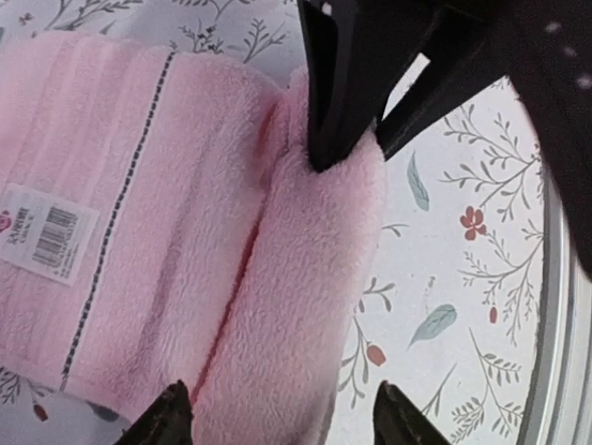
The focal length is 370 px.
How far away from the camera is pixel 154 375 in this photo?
4.61 inches

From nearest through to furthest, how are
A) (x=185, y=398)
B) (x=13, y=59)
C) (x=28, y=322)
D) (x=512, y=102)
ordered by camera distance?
1. (x=185, y=398)
2. (x=28, y=322)
3. (x=13, y=59)
4. (x=512, y=102)

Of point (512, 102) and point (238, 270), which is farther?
point (512, 102)

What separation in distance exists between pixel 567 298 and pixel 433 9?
0.651 feet

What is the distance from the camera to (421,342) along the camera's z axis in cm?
15.5

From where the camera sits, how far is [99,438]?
0.117 m

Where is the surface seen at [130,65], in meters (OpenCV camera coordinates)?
(-0.075, -0.071, 0.143)

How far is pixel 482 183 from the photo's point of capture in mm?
185

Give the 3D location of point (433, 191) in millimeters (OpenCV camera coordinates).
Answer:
(70, -16, 176)

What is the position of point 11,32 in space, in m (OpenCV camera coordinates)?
(-0.170, -0.114, 0.151)

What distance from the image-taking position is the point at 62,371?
113 mm

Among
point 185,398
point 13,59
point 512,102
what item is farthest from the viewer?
point 512,102

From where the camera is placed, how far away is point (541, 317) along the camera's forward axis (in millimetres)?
173

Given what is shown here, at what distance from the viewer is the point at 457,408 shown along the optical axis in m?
0.151

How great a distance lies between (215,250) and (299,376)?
0.054 meters

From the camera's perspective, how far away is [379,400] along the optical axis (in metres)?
0.091

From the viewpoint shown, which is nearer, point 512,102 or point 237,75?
point 237,75

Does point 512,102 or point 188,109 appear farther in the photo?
point 512,102

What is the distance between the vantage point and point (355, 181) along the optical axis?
0.397 ft

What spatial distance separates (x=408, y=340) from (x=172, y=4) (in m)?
0.216

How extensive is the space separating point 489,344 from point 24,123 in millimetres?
250

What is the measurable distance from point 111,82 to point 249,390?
0.139 meters

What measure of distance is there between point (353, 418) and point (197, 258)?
9.4cm
